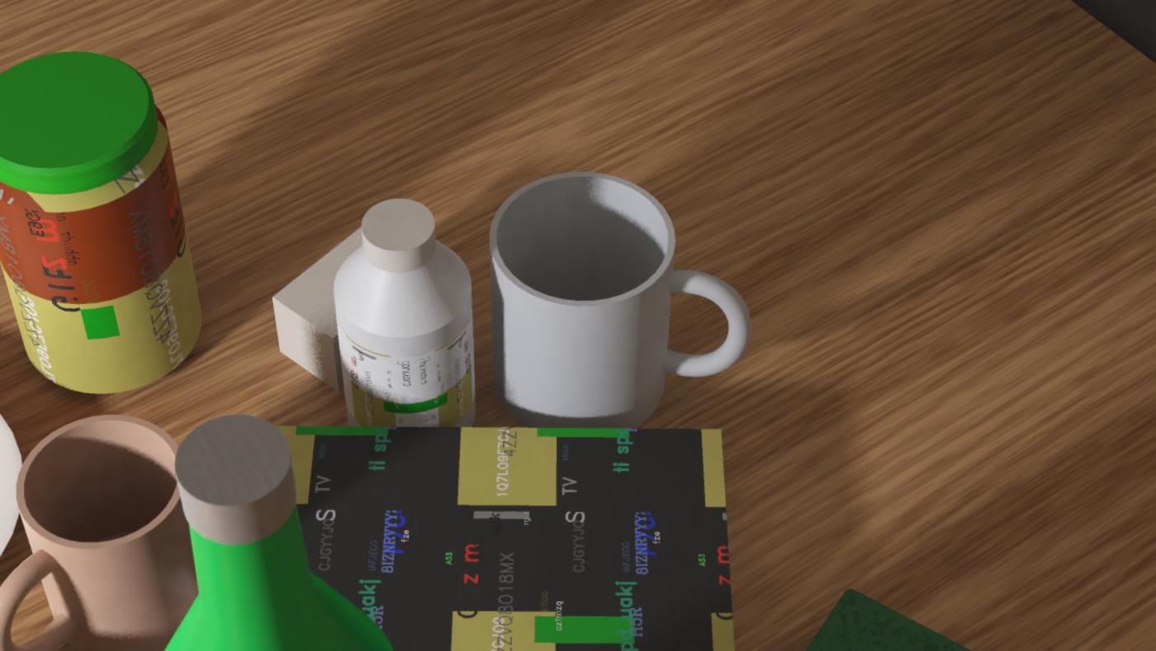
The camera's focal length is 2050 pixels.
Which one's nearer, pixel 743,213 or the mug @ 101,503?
The mug @ 101,503.

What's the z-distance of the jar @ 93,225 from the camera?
Approx. 848 mm.

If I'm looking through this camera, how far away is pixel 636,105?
Approx. 1067 mm.

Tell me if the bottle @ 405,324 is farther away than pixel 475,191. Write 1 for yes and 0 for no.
0

